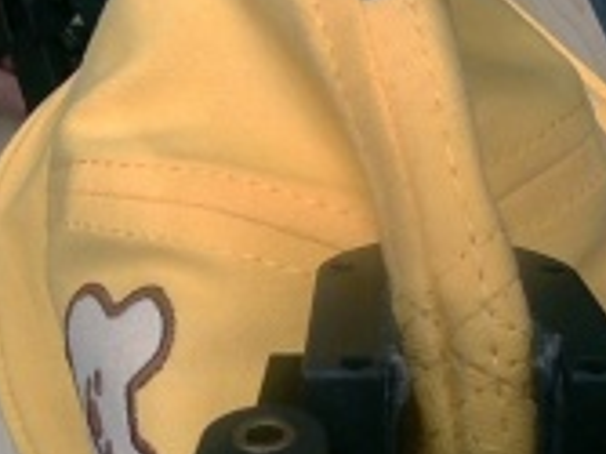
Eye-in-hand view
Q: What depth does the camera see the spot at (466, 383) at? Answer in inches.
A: 3.3 inches
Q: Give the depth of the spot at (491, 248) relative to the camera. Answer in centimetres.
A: 8.5 centimetres
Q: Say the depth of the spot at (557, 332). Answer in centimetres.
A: 8.3 centimetres
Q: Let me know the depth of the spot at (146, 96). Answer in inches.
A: 5.2 inches
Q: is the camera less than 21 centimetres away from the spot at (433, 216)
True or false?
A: True
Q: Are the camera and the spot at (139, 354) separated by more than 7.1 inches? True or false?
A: False
